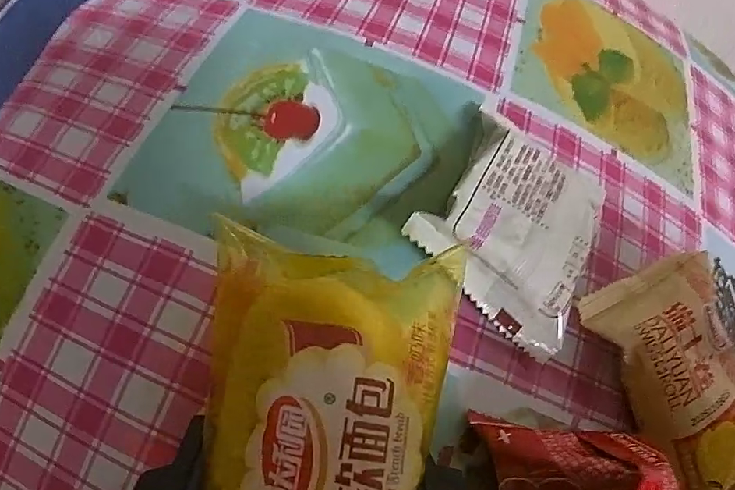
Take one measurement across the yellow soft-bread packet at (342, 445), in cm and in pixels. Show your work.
Real size ~ 4.3 cm
Endpoints: (206, 428), (424, 456)
Apparent size = sqrt((424 - 206)**2 + (456 - 428)**2) = 220 px
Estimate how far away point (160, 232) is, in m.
0.150
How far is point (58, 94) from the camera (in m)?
0.164
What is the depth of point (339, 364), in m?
0.084
